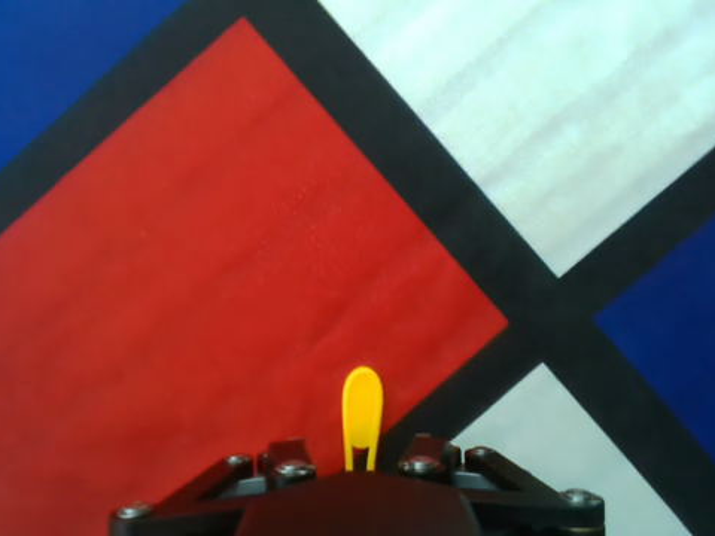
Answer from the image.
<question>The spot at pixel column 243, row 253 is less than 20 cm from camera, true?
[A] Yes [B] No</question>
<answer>B</answer>
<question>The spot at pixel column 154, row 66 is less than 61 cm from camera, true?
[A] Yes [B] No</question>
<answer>A</answer>
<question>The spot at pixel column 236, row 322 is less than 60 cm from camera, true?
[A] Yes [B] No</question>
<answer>A</answer>
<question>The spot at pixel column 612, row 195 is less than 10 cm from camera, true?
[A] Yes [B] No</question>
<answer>B</answer>
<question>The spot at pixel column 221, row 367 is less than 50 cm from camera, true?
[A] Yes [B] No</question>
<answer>A</answer>
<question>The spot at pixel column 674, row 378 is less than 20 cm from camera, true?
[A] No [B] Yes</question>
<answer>A</answer>
